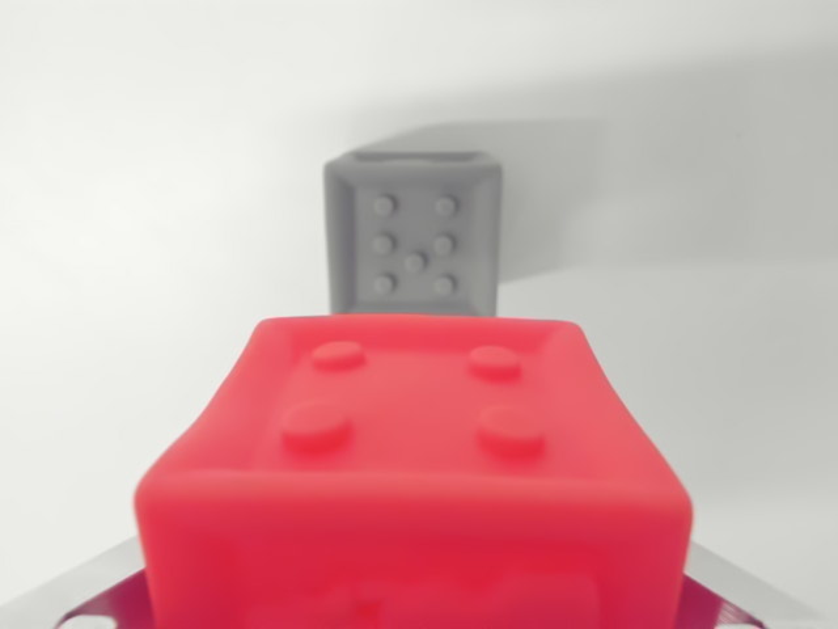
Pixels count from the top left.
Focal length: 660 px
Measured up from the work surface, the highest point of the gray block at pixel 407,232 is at 5 centimetres.
